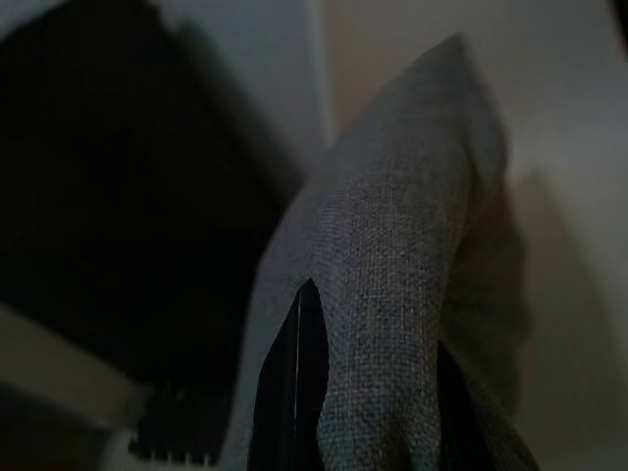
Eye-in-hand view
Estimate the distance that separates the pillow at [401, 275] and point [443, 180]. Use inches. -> About 2.1 inches.
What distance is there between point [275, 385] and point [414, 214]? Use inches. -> About 2.0 inches.
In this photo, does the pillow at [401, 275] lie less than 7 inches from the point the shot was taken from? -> Yes.
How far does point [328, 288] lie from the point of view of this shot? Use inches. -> About 3.2 inches.
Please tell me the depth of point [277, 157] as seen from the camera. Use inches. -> About 35.8 inches.
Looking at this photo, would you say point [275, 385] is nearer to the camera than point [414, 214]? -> Yes.
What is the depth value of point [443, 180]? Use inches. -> About 4.7 inches.
